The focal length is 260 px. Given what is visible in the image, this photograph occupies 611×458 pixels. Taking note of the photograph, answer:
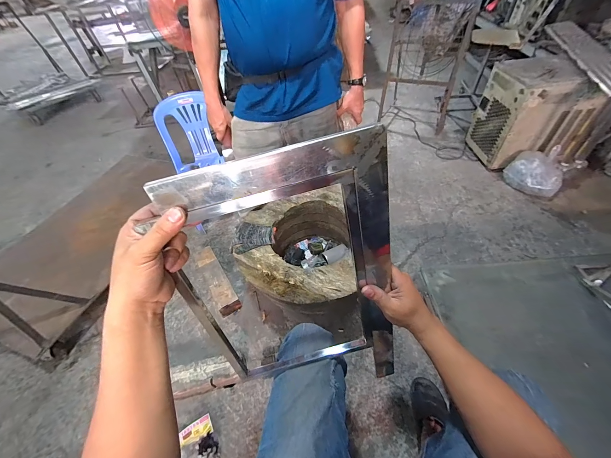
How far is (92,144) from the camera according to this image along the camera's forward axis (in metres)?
2.25

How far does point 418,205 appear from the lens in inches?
59.25

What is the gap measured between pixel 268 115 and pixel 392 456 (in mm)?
1137

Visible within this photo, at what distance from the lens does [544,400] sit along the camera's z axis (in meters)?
0.68

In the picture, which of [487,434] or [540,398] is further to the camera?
[540,398]

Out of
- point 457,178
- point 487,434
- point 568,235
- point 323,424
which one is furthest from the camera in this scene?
point 457,178

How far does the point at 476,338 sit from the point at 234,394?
0.85m

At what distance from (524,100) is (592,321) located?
1.06 m

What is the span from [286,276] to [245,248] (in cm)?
18.4

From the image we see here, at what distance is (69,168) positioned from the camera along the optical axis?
6.735ft

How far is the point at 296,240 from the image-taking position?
1191mm

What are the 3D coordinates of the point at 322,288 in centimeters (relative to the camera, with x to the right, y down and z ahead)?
(5.2, 17.7, 78.6)

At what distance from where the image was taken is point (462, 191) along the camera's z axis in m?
1.54

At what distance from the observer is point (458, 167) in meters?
1.67

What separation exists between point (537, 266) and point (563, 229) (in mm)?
560

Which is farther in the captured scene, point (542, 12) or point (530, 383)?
point (542, 12)

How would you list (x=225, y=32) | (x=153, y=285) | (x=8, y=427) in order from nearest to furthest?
(x=153, y=285)
(x=225, y=32)
(x=8, y=427)

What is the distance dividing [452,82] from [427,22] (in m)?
0.40

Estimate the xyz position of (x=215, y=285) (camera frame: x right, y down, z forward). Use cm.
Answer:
(-40.4, 25.5, 117.7)

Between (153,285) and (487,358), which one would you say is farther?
(487,358)

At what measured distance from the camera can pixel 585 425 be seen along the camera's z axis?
633 millimetres

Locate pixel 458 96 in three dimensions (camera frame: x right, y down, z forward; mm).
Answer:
(1306, -1133, 2238)

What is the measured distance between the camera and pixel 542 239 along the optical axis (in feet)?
4.13
